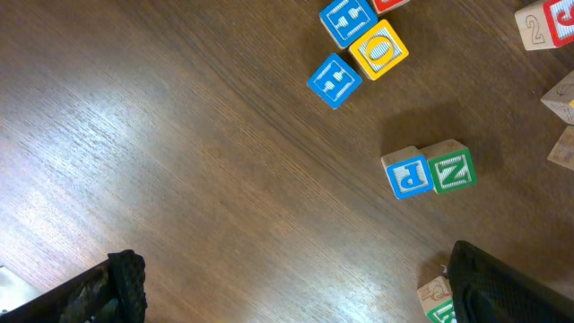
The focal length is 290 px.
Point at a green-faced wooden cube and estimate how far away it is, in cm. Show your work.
Location: (447, 155)
Opposite edges: (442, 141), (457, 188)
Size in pixels = sqrt((457 - 442)**2 + (188 - 141)**2) = 49 px
Real size ~ 4.0 cm
Depth = focal length * real size / size in pixels = 290 * 4.0 / 49 = 23.7 cm
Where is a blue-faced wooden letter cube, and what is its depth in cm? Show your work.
Location: (334, 82)
Opposite edges: (320, 96), (348, 65)
Size in pixels = sqrt((348 - 320)**2 + (96 - 65)**2) = 42 px
Real size ~ 3.0 cm
Depth = focal length * real size / size in pixels = 290 * 3.0 / 42 = 20.7 cm
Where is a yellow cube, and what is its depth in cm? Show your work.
Location: (379, 50)
Opposite edges: (366, 33), (391, 67)
Size in pixels = sqrt((391 - 366)**2 + (67 - 33)**2) = 42 px
Real size ~ 3.0 cm
Depth = focal length * real size / size in pixels = 290 * 3.0 / 42 = 20.7 cm
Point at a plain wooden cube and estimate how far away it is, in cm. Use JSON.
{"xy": [557, 99], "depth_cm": 20.8}
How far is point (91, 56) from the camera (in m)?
0.274
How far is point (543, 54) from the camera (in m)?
0.214
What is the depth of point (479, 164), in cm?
24.5
